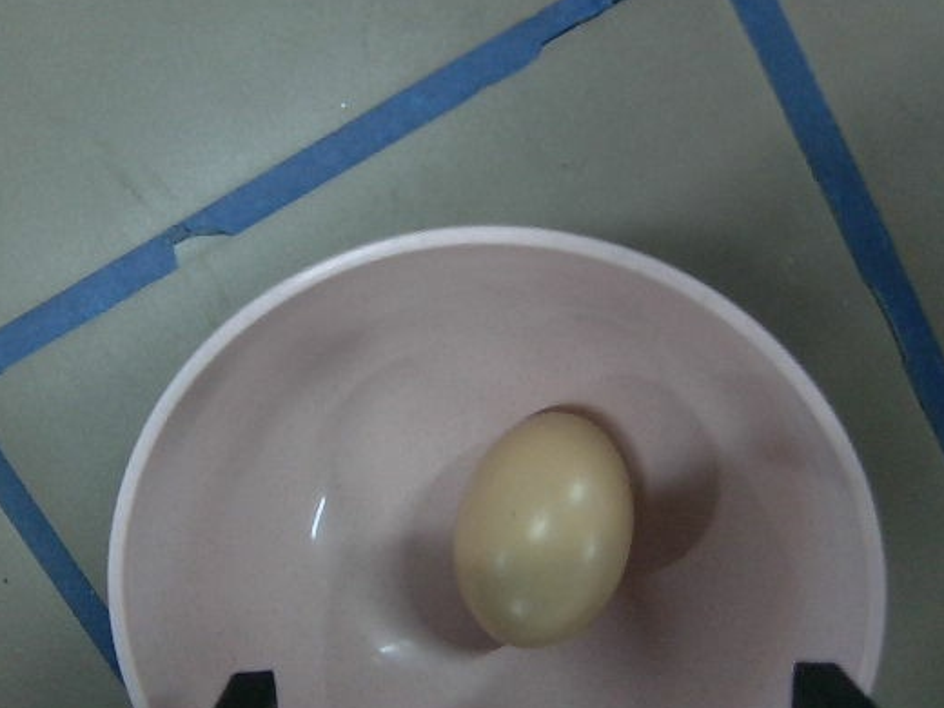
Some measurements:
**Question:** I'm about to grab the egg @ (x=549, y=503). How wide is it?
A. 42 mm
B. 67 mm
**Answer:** A

